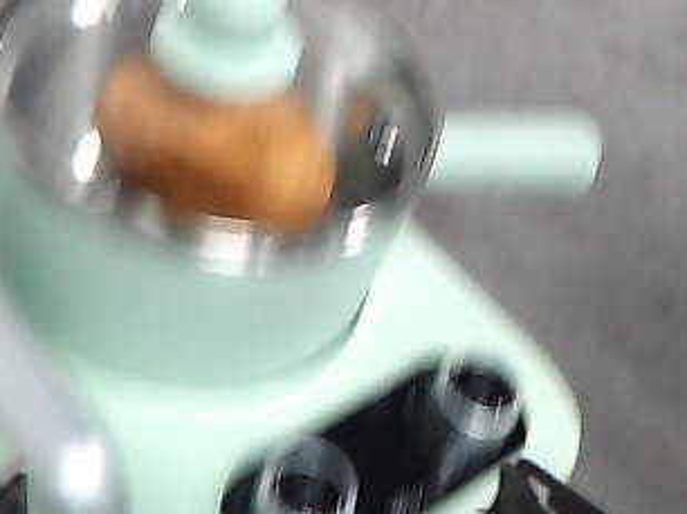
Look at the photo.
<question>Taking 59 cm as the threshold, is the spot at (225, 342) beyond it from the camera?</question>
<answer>No.</answer>
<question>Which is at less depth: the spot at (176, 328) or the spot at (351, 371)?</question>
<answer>The spot at (176, 328) sits closer.</answer>
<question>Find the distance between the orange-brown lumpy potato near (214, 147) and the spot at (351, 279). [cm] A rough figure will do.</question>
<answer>It's about 7 cm.</answer>
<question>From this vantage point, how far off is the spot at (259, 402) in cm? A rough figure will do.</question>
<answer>Around 37 cm.</answer>
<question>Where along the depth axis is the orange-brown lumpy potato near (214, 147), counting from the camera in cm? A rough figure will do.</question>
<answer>That's 35 cm.</answer>
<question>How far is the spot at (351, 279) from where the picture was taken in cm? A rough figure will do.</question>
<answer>Roughly 34 cm from the viewpoint.</answer>
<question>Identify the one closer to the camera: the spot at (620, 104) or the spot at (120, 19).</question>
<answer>The spot at (120, 19).</answer>
